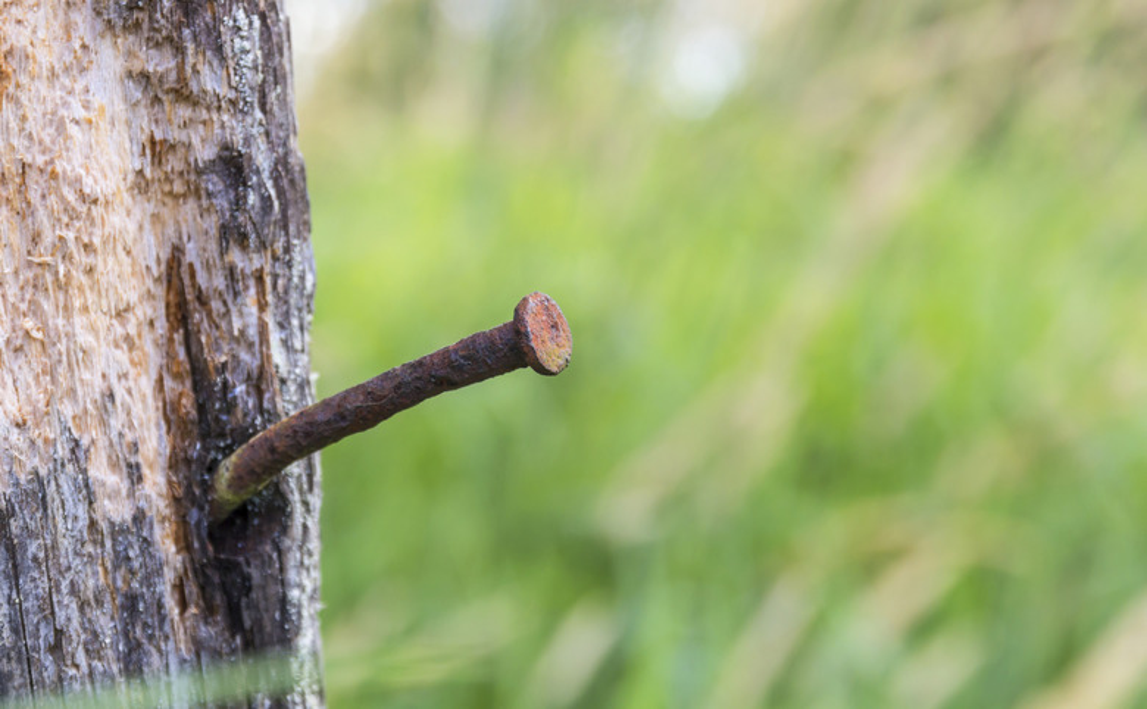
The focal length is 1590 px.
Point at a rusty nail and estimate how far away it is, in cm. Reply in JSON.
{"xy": [396, 396], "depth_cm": 19.3}
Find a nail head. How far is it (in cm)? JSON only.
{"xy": [543, 334], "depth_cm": 18.9}
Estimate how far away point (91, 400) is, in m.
0.206
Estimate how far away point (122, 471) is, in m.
0.208
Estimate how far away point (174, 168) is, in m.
0.208
